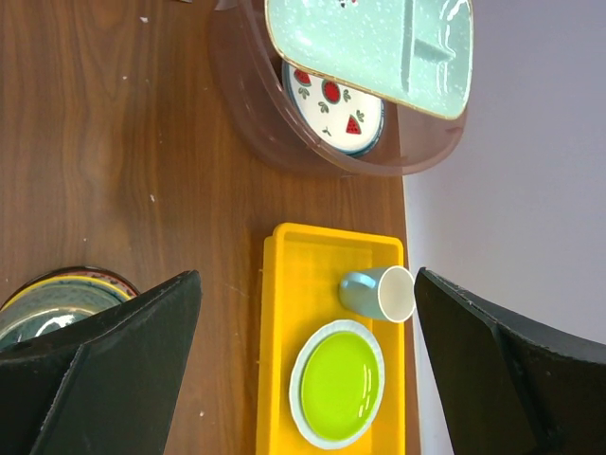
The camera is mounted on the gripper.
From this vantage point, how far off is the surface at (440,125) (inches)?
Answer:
24.4 inches
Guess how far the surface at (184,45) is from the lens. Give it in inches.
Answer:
19.8 inches
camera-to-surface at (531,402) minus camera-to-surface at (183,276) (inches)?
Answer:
-2.4 inches
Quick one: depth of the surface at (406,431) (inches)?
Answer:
26.6 inches
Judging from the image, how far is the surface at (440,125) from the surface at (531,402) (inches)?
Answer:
24.2 inches
